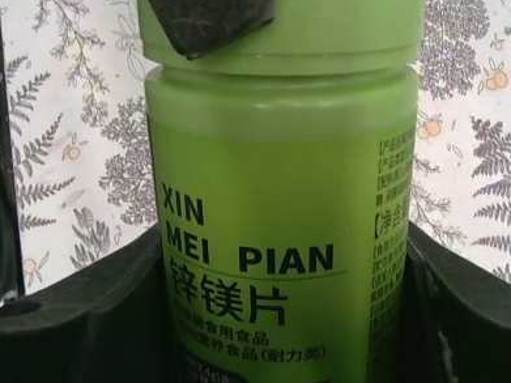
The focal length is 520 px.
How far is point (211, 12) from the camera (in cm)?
7.0
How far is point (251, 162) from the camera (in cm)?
7.5
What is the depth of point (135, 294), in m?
0.088
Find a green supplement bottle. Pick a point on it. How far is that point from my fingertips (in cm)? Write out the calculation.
Where the fingertips would meet: pixel (287, 214), depth ≈ 14.9 cm
Green supplement bottle: pixel (284, 130), depth ≈ 7.3 cm
Forward = object depth - fingertip depth = 7.3 - 14.9 = -7.6 cm
Right of the fingertips ≈ 0.0 cm
Down from the fingertips ≈ -2.2 cm
Straight-line distance = √(forward² + right² + down²) = √((-7.6)² + 0.0² + (-2.2)²) = 7.9 cm
